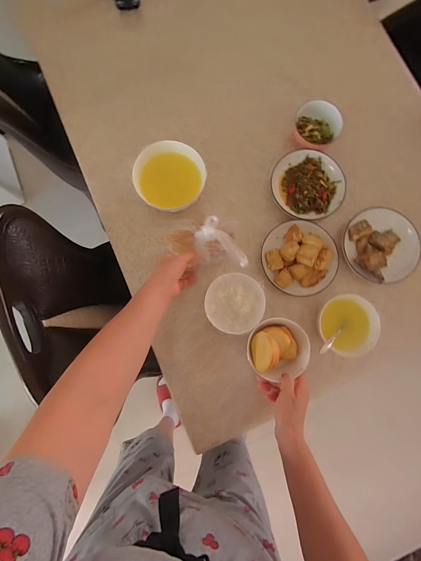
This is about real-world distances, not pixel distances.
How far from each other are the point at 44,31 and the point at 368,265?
985 millimetres

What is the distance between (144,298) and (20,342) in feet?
0.800

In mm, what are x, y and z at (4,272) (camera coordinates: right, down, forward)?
(-359, -14, 469)

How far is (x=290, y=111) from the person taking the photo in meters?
0.701

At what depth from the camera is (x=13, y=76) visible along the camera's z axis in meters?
0.780

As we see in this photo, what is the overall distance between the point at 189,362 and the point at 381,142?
2.454 ft

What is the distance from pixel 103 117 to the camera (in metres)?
0.674

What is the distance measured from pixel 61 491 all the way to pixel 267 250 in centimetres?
53.1

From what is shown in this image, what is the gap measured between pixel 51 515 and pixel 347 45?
1067mm

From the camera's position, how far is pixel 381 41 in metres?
0.714

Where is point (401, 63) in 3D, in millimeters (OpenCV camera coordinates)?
(498, -565, 702)

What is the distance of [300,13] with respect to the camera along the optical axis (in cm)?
71.1

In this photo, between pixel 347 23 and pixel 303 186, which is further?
pixel 347 23

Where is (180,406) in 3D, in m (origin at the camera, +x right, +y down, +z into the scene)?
(-0.066, 0.275, 0.589)

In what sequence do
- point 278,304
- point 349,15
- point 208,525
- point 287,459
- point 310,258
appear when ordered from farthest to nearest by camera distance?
1. point 349,15
2. point 278,304
3. point 310,258
4. point 287,459
5. point 208,525

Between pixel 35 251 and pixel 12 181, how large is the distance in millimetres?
1155

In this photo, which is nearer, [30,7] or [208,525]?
[208,525]

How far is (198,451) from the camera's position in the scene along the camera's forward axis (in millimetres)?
574

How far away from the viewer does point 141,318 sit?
400mm

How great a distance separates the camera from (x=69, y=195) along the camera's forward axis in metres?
1.469

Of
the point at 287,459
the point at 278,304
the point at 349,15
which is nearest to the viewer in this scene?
the point at 287,459

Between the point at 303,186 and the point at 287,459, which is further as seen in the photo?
the point at 303,186

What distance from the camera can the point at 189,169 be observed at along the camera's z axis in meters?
0.588
